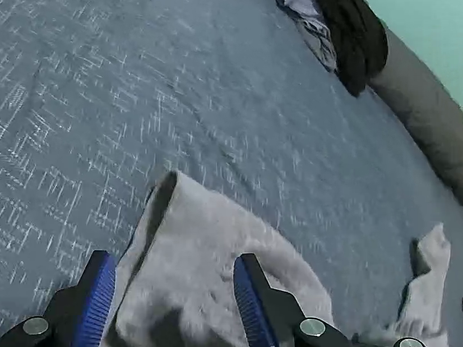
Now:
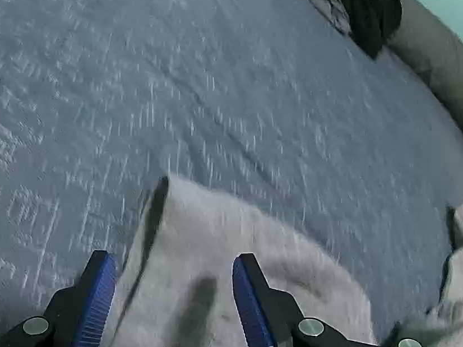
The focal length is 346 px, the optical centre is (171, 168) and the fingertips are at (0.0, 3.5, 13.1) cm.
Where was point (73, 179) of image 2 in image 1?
[94, 165]
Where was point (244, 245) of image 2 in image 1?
[229, 235]
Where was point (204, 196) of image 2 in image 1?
[203, 191]
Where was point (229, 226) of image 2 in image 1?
[222, 218]
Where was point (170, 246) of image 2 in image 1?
[170, 228]
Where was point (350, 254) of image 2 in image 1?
[315, 264]
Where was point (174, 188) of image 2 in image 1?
[181, 180]
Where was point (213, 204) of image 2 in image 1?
[210, 199]
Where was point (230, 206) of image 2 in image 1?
[222, 202]
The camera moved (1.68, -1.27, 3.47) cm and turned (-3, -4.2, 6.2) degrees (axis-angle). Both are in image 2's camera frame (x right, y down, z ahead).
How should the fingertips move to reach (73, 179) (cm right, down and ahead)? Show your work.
Match in image 1: (94, 165)
Lens distortion: small
Corrected for the turn = (94, 165) rotated by (3, 4.2, -6.2) degrees = (119, 154)
Disparity in x = 119 - 73 = 46 px
Pixels from centre = 119 - 171 = -52 px
Depth = (focal length * move right - pixels from centre * move ahead) / disparity = (346 * 1.68 - (-52) * 3.47) / 46 = (581.28 - (-180.44)) / 46 = 761.72 / 46 = 16.6 cm
Right of the camera = (x - centre x) * depth / focal length = (73 - 171) * 16.6 / 346 = -4.7 cm
Down from the camera = (y - centre y) * depth / focal length = (179 - 168) * 16.6 / 346 = 0.5 cm
Offset = (right, down, depth) - fingertips = (-4.7, 0.5, 16.6) - (0.0, 3.5, 13.1) = (-4.7, -3.0, 3.5) cm
Between the fingers? no
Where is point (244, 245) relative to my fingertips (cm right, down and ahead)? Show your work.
Match in image 1: (229, 235)
Lens distortion: small
Corrected for the turn = (229, 235) rotated by (3, 4.2, -6.2) degrees = (261, 209)
Disparity in y = 209 - 245 = -36 px
Pixels from centre = 209 - 168 = 41 px
Depth = (focal length * move down - pixels from centre * move ahead) / disparity = (346 * (-1.27) - 41 * 3.47) / (-36) = (-439.42 - 142.27) / (-36) = -581.69 / (-36) = 16.2 cm
Right of the camera ~ 3.5 cm
Down from the camera ~ 3.7 cm
Offset = (right, down, depth) - fingertips = (3.5, 3.7, 16.2) - (0.0, 3.5, 13.1) = (3.5, 0.2, 3.1) cm
Between the fingers? no
